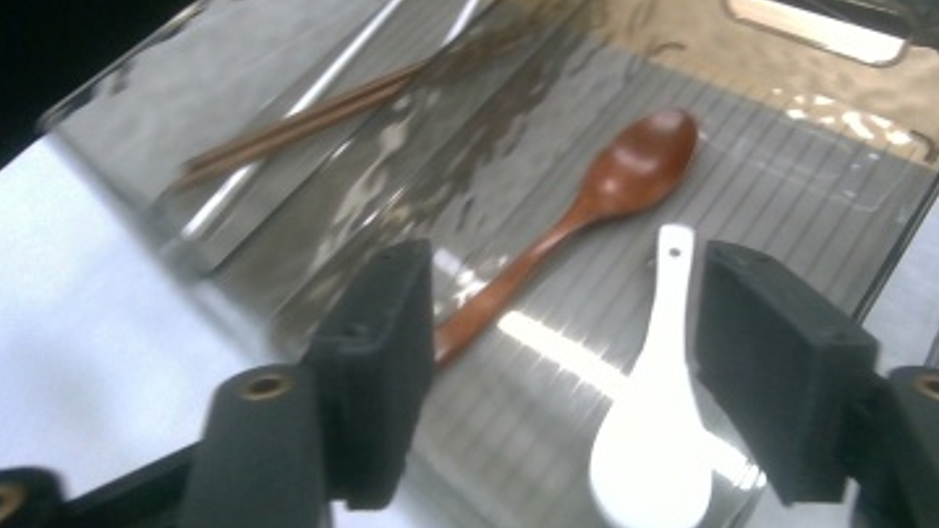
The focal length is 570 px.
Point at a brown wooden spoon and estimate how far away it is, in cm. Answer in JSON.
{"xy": [576, 210], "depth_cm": 26.9}
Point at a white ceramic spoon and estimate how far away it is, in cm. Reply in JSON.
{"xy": [655, 440], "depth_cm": 21.0}
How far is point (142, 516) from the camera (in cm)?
6.0
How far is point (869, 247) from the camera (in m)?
0.246
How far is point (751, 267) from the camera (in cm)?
9.0
